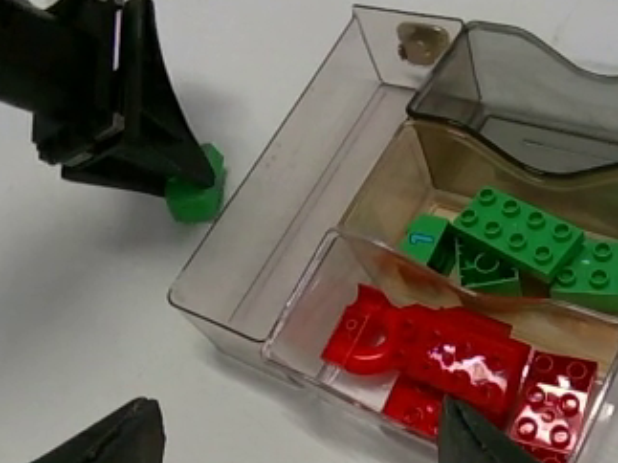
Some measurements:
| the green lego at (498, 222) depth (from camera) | 394 mm |
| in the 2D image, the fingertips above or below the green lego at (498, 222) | below |
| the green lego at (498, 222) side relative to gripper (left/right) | right |
